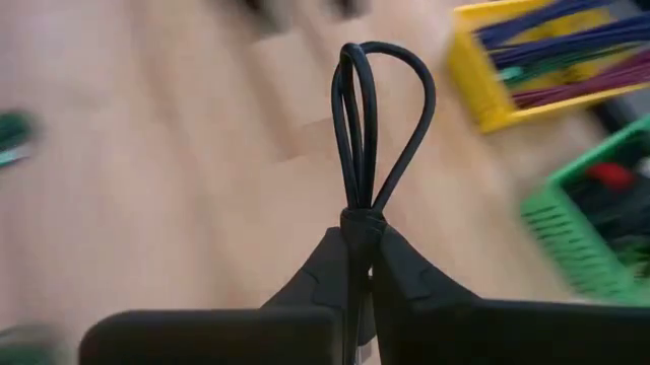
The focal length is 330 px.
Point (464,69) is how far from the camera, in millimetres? About 303 mm from the camera.
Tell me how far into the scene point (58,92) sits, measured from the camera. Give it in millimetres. Its depth is about 271 mm.
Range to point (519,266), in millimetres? 276 mm, roughly.
